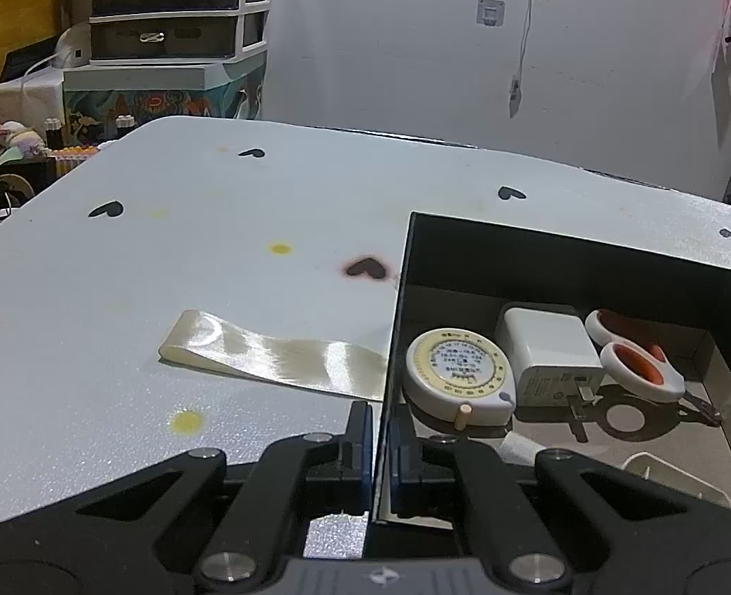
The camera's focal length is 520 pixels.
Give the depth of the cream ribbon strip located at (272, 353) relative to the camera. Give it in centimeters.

26.7 cm

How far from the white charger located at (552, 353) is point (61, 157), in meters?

0.865 m

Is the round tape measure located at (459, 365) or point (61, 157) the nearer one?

The round tape measure located at (459, 365)

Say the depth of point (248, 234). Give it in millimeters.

366 mm

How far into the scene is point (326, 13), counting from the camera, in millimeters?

992 mm

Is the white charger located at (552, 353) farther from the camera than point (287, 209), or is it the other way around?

Point (287, 209)

